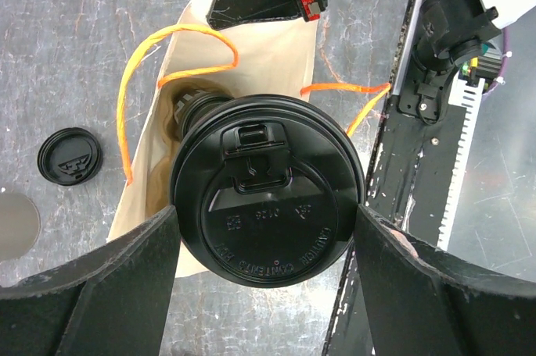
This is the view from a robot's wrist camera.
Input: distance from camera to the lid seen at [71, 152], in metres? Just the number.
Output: 0.524
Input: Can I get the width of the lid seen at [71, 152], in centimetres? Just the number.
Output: 9.3
